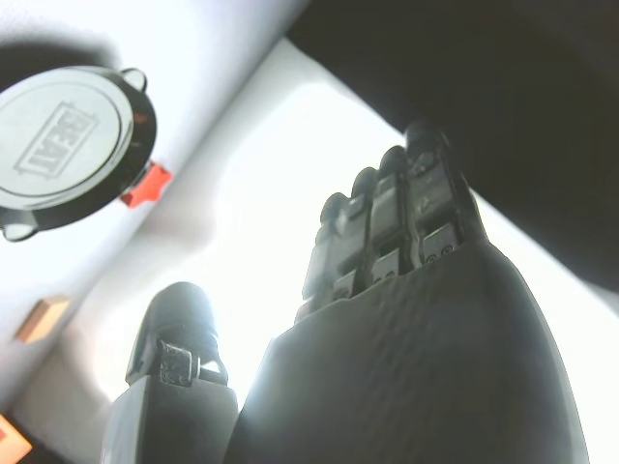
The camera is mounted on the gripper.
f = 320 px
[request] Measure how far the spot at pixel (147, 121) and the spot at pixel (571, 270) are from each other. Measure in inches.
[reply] 22.2 inches
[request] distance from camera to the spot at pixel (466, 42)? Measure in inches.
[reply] 17.0 inches
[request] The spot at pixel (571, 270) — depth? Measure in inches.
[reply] 18.0 inches
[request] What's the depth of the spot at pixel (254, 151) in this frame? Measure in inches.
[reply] 17.4 inches
